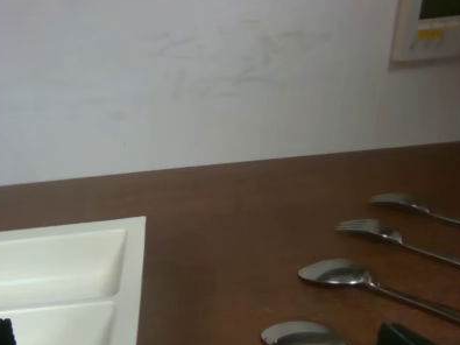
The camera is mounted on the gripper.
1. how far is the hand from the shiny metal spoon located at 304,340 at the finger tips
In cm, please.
24.4 cm
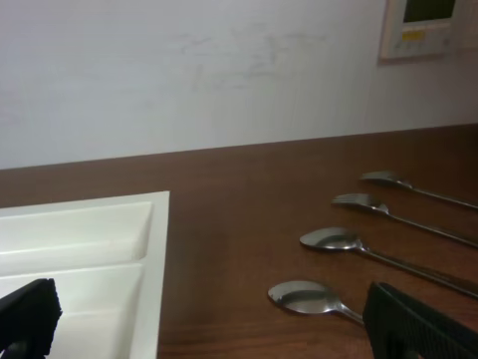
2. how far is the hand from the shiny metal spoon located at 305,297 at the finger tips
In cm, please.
24.4 cm
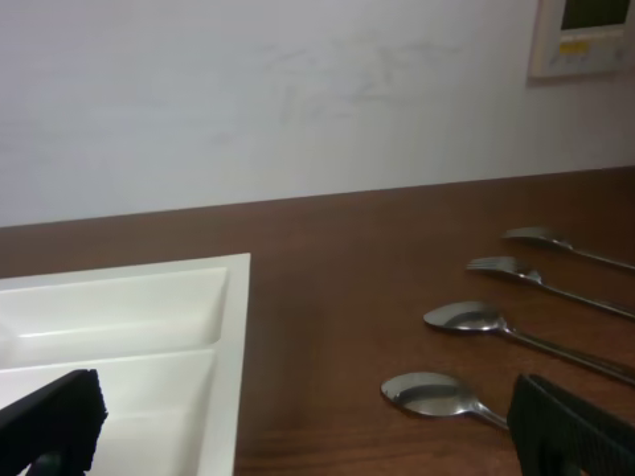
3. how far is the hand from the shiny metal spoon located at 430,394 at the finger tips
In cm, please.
24.3 cm
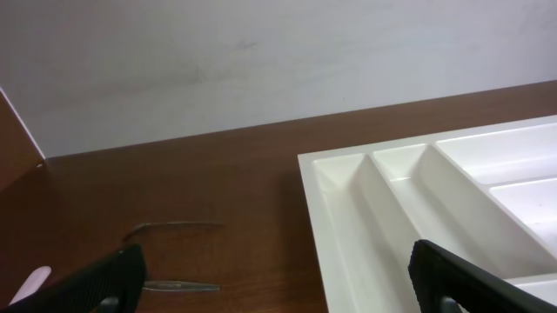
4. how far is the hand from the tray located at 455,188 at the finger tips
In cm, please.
29.4 cm
